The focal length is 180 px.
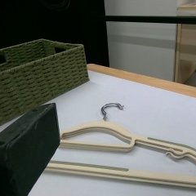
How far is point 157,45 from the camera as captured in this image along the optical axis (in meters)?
1.51

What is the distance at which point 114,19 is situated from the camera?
1347mm

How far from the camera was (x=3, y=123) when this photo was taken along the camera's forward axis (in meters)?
0.47

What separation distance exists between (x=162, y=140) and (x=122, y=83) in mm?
280

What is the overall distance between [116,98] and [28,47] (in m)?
0.42

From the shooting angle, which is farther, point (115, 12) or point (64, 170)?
point (115, 12)

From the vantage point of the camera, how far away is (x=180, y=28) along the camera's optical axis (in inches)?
53.02

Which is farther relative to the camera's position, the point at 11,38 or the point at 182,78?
the point at 182,78

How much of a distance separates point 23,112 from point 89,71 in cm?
29.4

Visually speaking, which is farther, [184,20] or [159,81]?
[184,20]

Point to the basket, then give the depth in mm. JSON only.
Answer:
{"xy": [26, 77], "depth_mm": 477}

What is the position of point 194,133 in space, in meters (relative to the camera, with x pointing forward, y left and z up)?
(0.326, -0.191, -0.071)

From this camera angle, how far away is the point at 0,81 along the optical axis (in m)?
0.44

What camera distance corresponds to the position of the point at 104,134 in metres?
0.38

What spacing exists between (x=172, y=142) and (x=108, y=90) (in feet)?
0.88

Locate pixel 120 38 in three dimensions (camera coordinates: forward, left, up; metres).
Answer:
(1.731, -0.224, 0.591)

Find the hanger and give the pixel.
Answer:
(133, 174)

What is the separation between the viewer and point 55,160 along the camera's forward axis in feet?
1.10

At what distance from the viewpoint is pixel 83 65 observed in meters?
0.58
